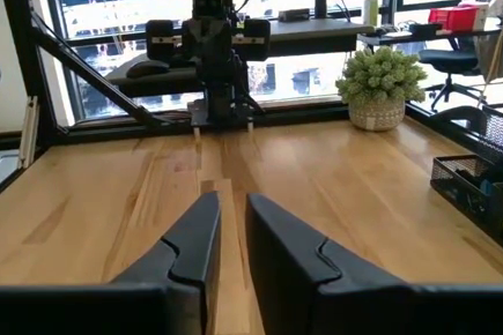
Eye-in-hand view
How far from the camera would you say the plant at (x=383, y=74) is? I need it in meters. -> 0.620 meters from the camera.
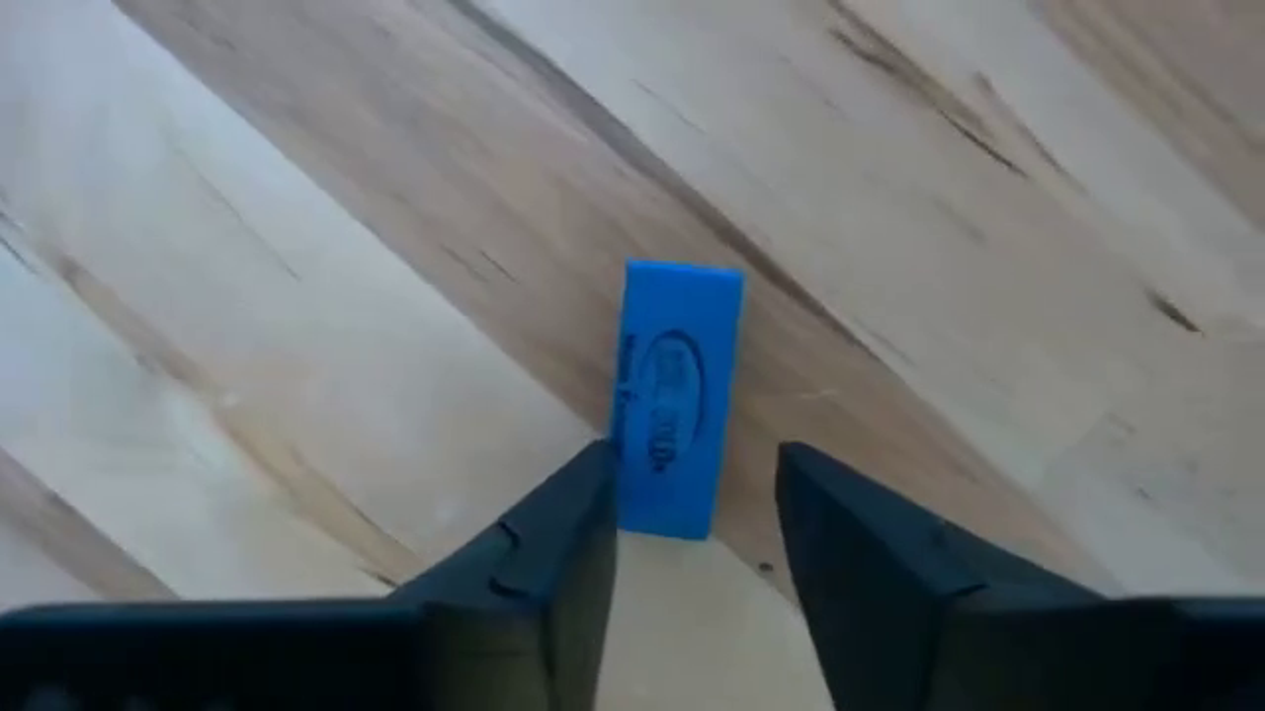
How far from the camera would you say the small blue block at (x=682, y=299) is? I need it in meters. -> 0.104 meters from the camera.
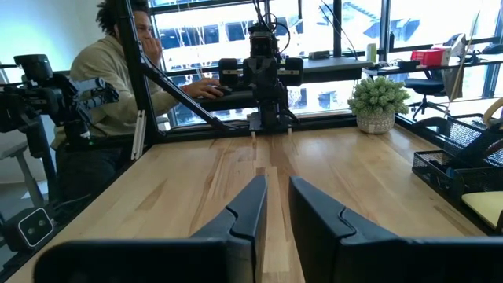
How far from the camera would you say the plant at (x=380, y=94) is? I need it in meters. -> 0.622 meters from the camera.
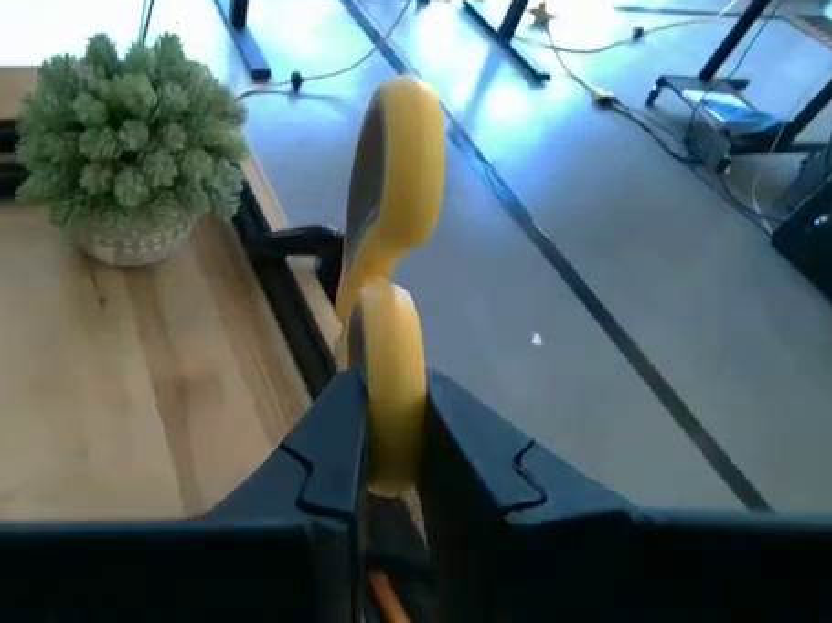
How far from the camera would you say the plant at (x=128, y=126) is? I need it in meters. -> 0.342 meters from the camera.
